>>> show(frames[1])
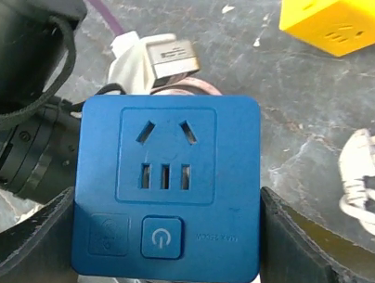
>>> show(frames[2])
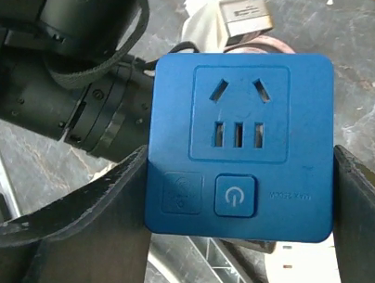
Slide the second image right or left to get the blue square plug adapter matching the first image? left
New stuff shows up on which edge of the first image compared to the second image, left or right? right
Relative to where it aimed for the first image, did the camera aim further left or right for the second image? left
